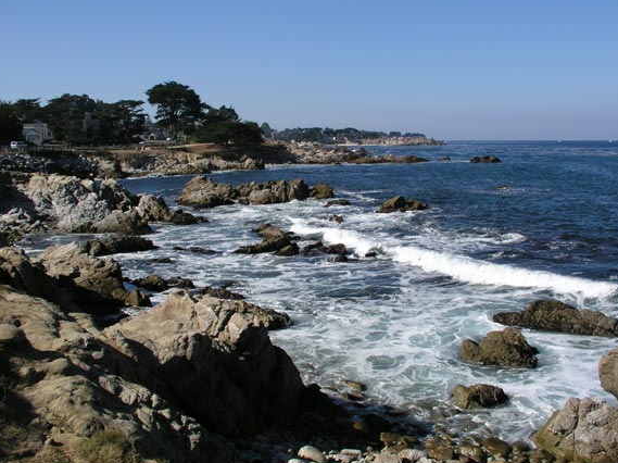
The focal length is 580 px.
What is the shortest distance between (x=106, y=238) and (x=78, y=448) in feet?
77.6

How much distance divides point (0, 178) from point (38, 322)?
3905cm

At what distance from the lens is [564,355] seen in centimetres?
1392

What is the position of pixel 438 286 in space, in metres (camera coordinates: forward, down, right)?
(20.72, 1.95, 4.59)

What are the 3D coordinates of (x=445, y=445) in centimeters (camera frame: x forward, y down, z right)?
(987, 362, 232)

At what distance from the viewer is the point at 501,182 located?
60.8 metres

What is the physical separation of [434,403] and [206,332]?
4.73m

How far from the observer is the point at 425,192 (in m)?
51.5

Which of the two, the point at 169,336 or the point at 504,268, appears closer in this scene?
the point at 169,336

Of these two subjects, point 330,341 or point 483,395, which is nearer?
point 483,395

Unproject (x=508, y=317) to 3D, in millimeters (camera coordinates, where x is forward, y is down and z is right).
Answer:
(16293, 2414, 5586)

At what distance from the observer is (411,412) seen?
11.3 meters

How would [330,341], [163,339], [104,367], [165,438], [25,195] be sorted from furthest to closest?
[25,195]
[330,341]
[163,339]
[104,367]
[165,438]

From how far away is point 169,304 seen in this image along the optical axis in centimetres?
1161

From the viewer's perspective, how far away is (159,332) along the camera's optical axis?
10.3 meters

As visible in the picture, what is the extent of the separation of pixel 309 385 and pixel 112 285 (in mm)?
8788

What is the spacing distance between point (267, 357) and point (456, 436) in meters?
3.67

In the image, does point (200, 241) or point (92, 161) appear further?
point (92, 161)

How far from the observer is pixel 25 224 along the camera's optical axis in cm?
3405

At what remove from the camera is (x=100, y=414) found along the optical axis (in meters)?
6.38

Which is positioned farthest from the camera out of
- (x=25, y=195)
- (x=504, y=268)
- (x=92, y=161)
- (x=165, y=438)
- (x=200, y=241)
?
(x=92, y=161)

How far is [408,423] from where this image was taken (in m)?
10.8

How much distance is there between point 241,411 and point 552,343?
875 centimetres
